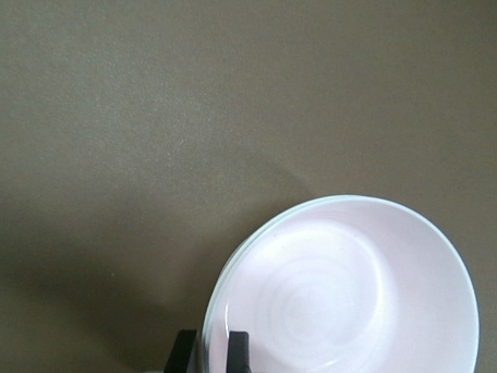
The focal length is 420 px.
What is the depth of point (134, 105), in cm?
19.3
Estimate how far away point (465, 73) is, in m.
0.230
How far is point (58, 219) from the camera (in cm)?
18.7
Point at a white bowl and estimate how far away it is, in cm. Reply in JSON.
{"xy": [350, 292], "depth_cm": 20.3}
